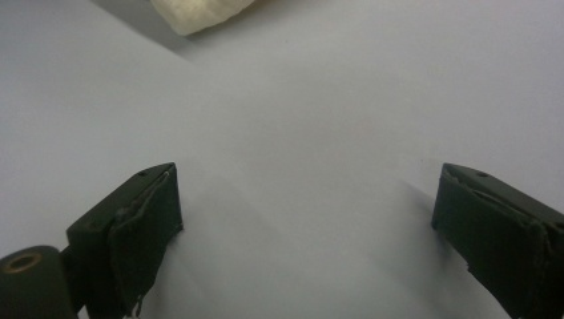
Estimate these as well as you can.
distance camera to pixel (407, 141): 4.6 inches.
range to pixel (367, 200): 4.2 inches.
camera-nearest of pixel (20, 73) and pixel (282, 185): Pixel (282, 185).
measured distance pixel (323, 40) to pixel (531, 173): 4.1 inches.
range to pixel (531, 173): 4.3 inches.
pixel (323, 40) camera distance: 5.7 inches.
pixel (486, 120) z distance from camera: 4.8 inches.
